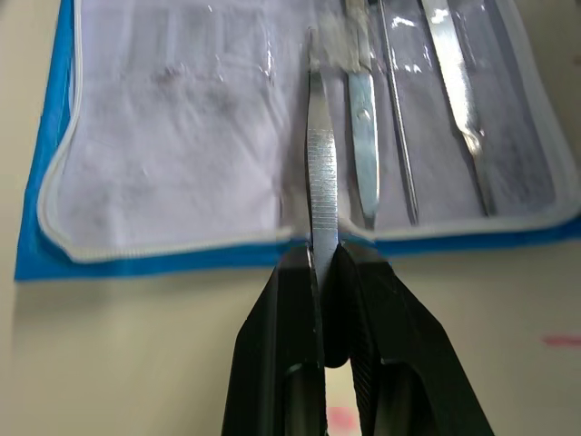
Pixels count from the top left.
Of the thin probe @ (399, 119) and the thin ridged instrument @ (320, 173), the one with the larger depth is the thin probe.
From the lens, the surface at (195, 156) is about 120 millimetres away.
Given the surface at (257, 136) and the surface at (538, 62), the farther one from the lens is the surface at (538, 62).
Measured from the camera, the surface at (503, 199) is 127 millimetres away.
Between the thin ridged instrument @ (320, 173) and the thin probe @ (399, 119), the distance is 44 millimetres.
